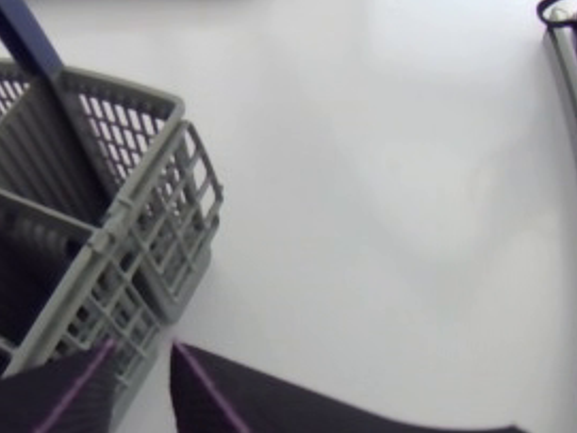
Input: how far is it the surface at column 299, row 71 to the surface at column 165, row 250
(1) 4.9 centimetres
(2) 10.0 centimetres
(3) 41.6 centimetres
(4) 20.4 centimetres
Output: (4) 20.4 centimetres
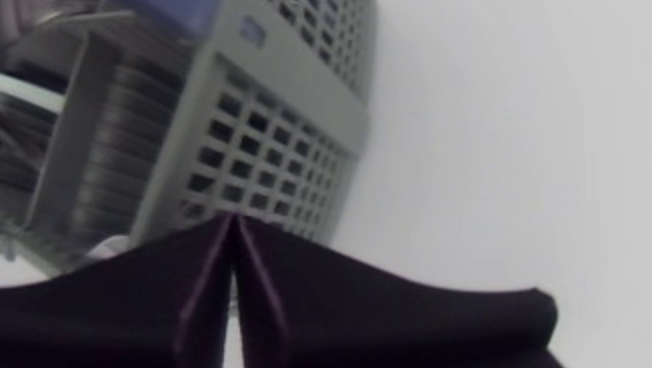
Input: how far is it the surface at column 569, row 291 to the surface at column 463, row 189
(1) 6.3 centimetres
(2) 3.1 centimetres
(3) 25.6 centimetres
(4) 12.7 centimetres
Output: (1) 6.3 centimetres
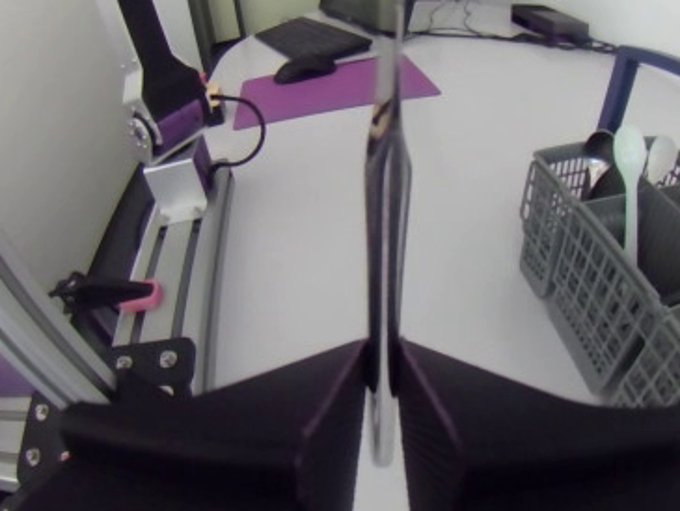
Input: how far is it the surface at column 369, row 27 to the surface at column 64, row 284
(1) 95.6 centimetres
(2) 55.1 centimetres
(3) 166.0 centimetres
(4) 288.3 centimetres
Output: (1) 95.6 centimetres
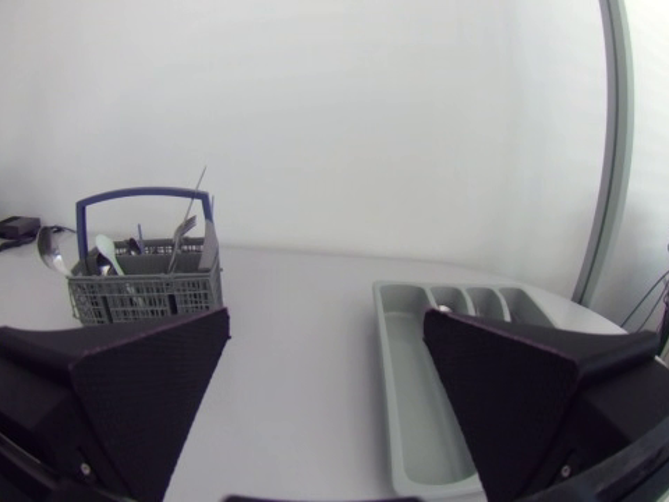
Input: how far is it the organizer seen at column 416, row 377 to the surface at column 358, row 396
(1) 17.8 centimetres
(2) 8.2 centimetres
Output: (2) 8.2 centimetres
